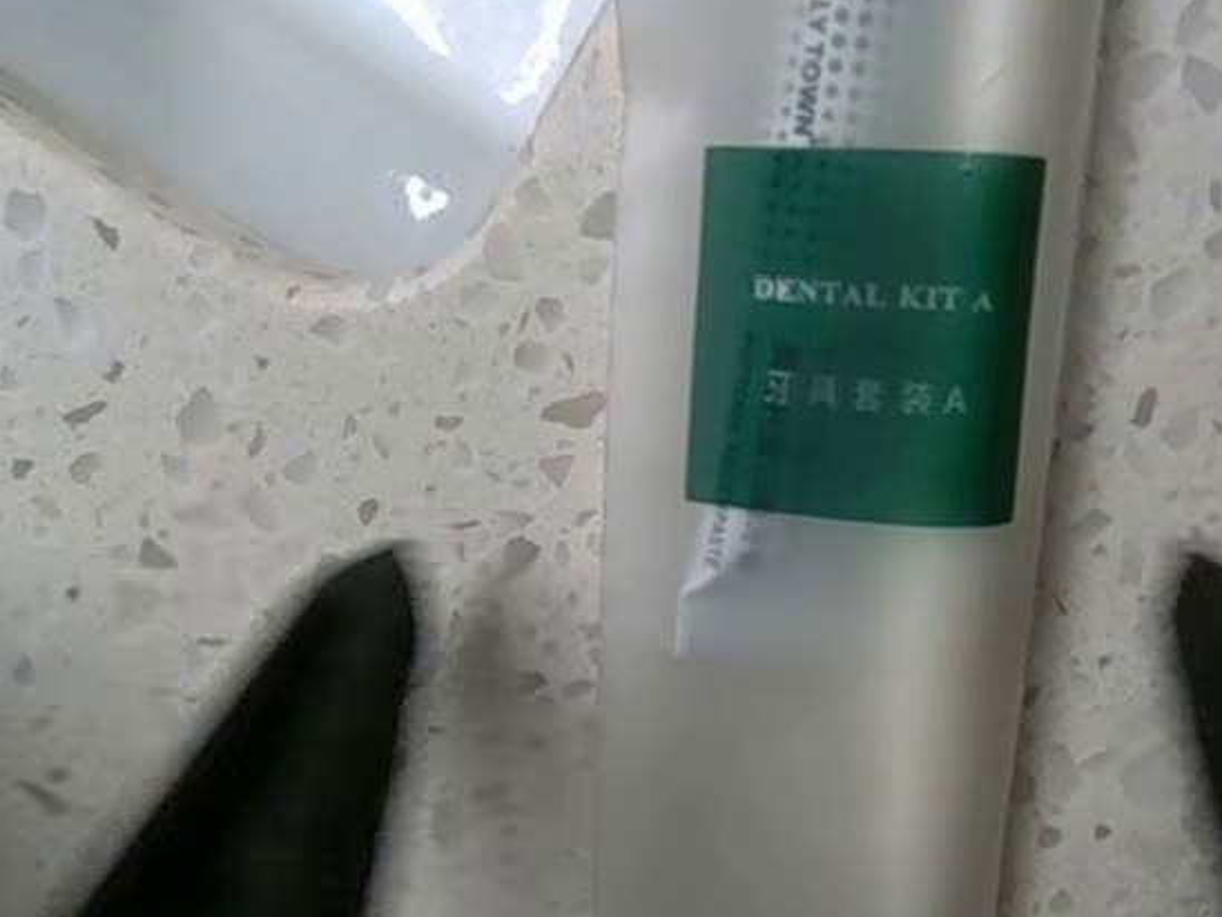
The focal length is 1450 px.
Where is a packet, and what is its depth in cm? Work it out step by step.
Location: (835, 786)
Edge pixels: (601, 621), (1032, 632)
Apparent size = sqrt((1032 - 601)^2 + (632 - 621)^2) = 431 px
Physical size: about 3.6 cm
Depth = focal length * physical size / apparent size = 1450 * 3.6 / 431 = 12.1 cm
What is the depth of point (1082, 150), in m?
0.113
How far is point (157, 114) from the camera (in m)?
0.128
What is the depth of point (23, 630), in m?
0.137
